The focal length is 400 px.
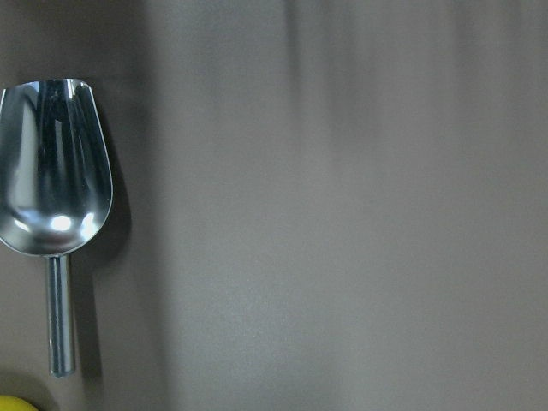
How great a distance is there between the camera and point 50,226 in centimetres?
30.7

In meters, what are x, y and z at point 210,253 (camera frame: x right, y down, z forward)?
(-0.058, 0.043, 0.352)

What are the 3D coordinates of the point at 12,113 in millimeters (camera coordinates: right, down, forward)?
(-202, -70, 304)

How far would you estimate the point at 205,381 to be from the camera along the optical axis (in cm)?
36.4

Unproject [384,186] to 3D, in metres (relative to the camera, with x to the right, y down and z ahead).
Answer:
(0.099, -0.016, 0.356)

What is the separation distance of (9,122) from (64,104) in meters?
0.042

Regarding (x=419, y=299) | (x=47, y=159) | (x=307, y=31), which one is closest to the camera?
(x=47, y=159)

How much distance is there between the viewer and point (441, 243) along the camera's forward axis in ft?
1.201

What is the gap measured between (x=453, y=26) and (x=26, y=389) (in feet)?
1.625

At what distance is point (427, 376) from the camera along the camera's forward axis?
0.380 metres

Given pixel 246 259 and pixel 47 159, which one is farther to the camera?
pixel 246 259

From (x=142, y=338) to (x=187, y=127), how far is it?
19.3cm

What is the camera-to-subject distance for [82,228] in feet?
1.025

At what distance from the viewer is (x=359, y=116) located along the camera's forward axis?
34.8cm

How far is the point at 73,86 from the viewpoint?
1.038 ft

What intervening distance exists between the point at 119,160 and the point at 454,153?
0.295m

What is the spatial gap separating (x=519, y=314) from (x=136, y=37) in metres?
0.430

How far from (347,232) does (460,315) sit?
5.40 inches

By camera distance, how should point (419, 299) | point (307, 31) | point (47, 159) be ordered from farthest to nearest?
1. point (419, 299)
2. point (307, 31)
3. point (47, 159)

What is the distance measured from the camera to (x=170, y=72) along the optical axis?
1.092 feet

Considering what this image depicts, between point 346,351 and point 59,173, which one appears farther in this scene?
point 346,351

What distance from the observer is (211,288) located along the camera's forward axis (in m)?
0.356
